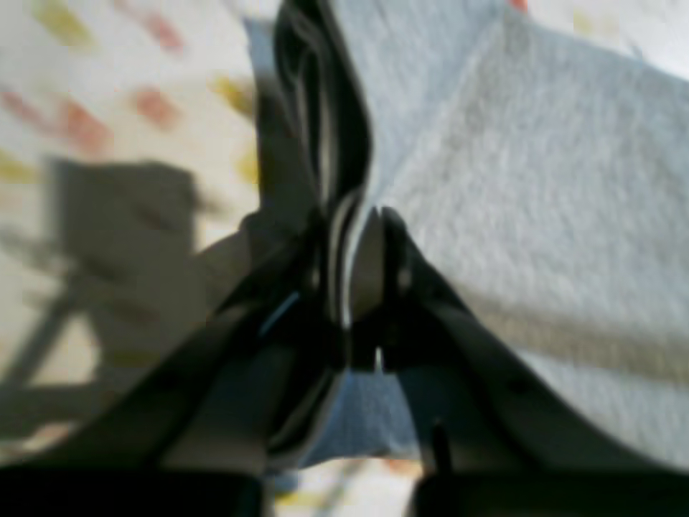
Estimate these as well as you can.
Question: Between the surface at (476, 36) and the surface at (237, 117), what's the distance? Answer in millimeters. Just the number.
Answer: 93

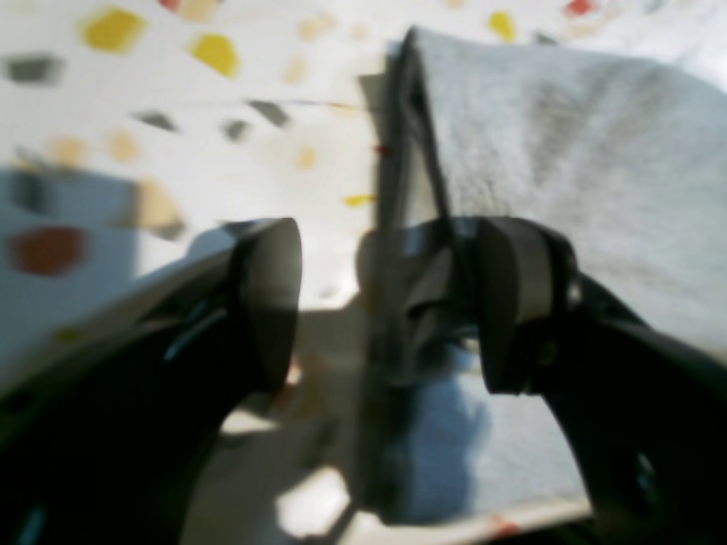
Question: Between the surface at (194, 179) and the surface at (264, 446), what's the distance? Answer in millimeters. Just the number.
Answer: 70

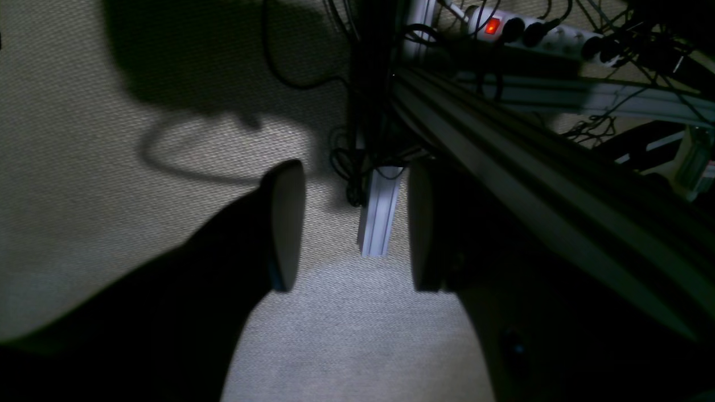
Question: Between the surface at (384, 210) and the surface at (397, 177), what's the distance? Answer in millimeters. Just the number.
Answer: 86

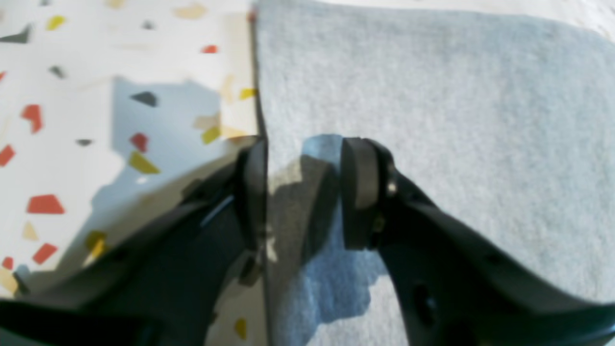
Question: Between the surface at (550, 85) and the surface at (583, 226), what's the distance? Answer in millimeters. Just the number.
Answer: 74

